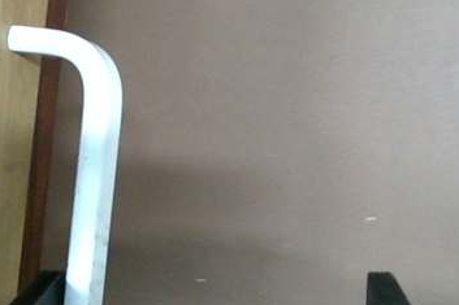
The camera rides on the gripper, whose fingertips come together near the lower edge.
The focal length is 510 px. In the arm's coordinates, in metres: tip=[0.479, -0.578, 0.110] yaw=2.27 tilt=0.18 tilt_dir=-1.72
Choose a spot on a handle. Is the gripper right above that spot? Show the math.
Handle: pixel (96, 182)
Where the gripper would land: (258, 229)
Gap right in the picture ≈ -0.030 m
Gap up in the picture ≈ 0.041 m
Picture right, in the arm's axes = (cos(yaw), sin(yaw)) = (cos(2.27), sin(2.27)) = (-0.644, 0.765)
Picture up, in the arm's axes = (-sin(yaw), cos(yaw)) = (-0.765, -0.644)
Move = gap right × picture right + gap up × picture up = -0.030 × (-0.644, 0.765) + 0.041 × (-0.765, -0.644) = (-0.012, -0.049) m
Target = tip + move = (0.479, -0.578) + (-0.012, -0.049) = (0.467, -0.627) m
Length of the move = √((-0.012)² + (-0.049)²) = 0.050 m
Lined up (within 0.02 m)? 0.050 ≥ 0.02, so no
